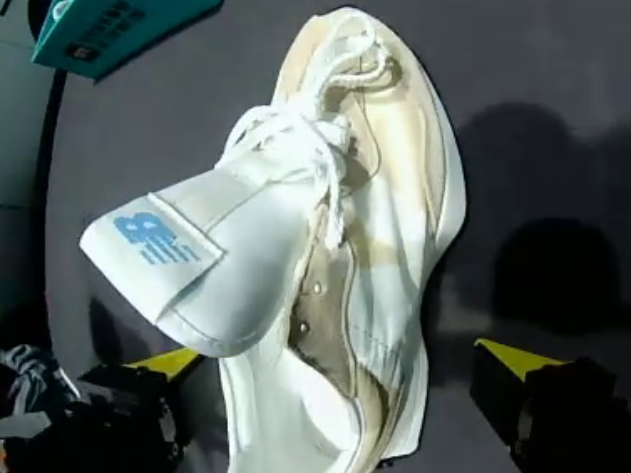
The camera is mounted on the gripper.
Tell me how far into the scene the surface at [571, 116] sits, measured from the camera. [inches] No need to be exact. 6 inches
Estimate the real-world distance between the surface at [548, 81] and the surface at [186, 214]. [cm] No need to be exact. 20 centimetres
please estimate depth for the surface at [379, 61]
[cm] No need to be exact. 14 centimetres
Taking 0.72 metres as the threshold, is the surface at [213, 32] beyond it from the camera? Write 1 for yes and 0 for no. 0
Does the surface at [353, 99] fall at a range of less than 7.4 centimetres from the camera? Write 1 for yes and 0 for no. 0
